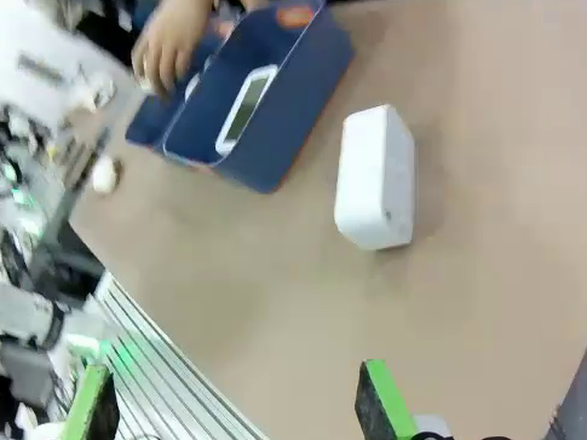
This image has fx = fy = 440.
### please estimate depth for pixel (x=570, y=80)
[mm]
361 millimetres from the camera.

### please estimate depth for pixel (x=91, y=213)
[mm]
1032 millimetres from the camera.

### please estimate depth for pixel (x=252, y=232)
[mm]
574 millimetres from the camera.

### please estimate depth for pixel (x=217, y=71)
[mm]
664 millimetres from the camera.

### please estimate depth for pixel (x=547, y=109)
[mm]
369 millimetres from the camera.

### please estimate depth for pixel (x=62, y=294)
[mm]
2350 millimetres from the camera.

